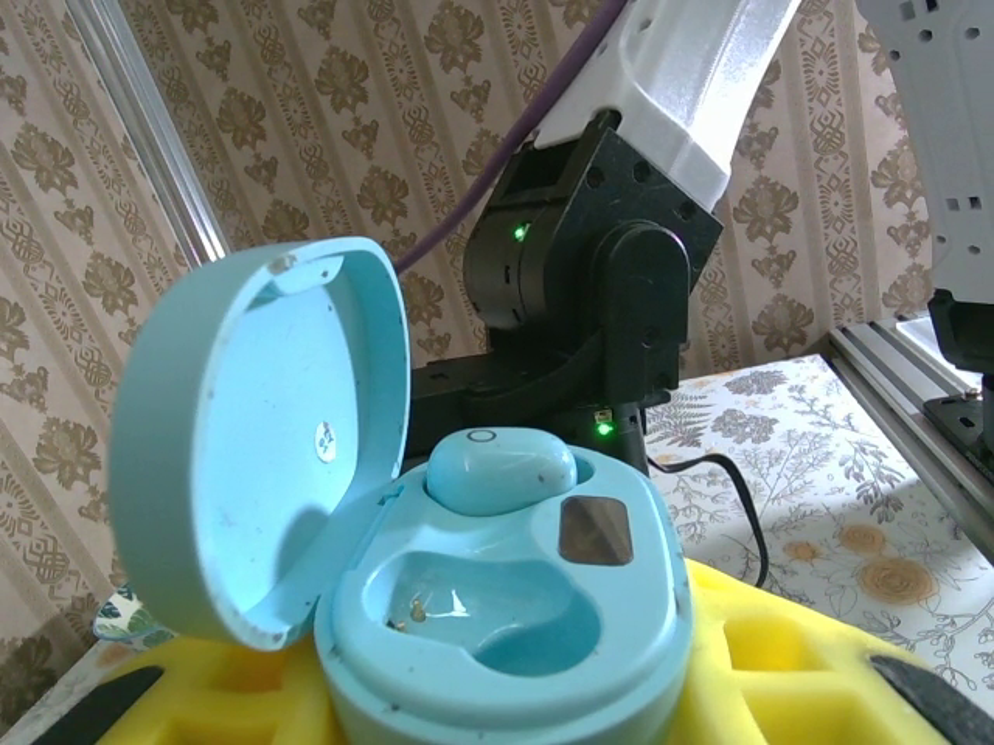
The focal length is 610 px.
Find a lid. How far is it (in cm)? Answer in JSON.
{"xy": [260, 407], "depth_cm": 6.4}
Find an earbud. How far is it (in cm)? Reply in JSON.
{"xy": [485, 472], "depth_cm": 8.2}
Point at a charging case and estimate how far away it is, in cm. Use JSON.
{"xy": [533, 621], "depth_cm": 6.3}
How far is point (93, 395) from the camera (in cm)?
62.2
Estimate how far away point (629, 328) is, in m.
0.18
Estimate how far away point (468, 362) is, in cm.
23.0
